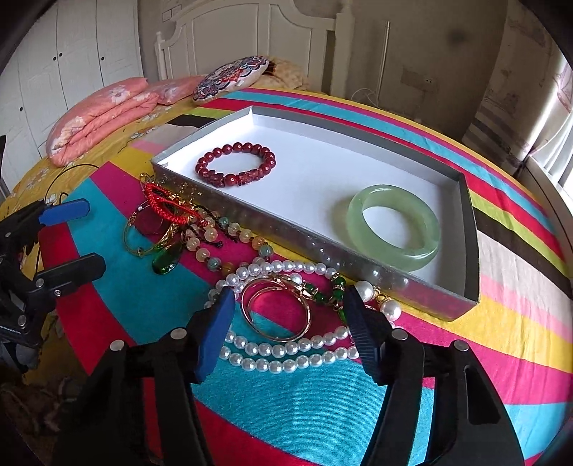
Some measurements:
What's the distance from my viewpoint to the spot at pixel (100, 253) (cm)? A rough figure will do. 15 centimetres
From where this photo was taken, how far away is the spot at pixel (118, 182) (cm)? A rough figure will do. 21 centimetres
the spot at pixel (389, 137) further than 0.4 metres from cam No
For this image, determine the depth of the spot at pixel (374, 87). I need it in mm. 814 millimetres
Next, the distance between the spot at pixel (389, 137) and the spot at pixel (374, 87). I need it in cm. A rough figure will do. 80 centimetres
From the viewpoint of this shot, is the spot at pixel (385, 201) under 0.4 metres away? Yes
